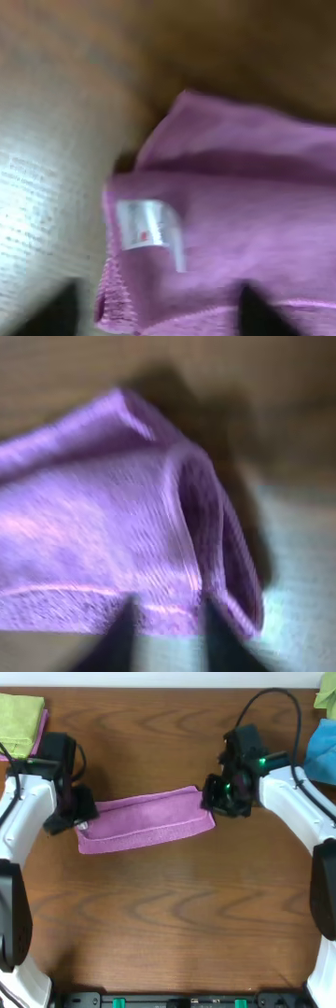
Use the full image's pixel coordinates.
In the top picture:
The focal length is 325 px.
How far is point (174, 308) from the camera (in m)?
0.15
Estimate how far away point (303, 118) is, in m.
0.15
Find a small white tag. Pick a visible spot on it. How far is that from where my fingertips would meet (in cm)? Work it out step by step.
Where the fingertips would meet: at (153, 294), depth ≈ 9.5 cm
Small white tag: at (152, 224), depth ≈ 13.6 cm
Ahead = object depth − fingertip depth = 13.6 − 9.5 = 4.1 cm
Right of the fingertips ≈ -0.1 cm
Down from the fingertips ≈ -1.5 cm
Straight-line distance = √(ahead² + right² + down²) = √(4.1² + (-0.1)² + (-1.5)²) = 4.4 cm
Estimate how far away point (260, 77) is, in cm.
14.5
